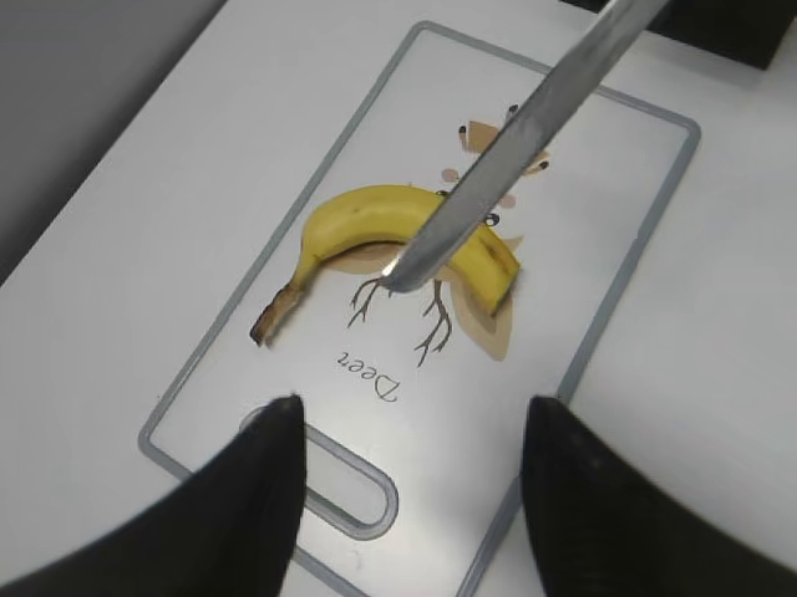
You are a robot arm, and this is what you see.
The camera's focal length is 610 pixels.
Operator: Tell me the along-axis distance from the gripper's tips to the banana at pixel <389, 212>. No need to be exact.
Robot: 27 centimetres
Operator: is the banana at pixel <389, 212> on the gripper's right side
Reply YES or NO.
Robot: NO
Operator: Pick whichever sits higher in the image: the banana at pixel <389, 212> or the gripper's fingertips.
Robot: the banana at pixel <389, 212>
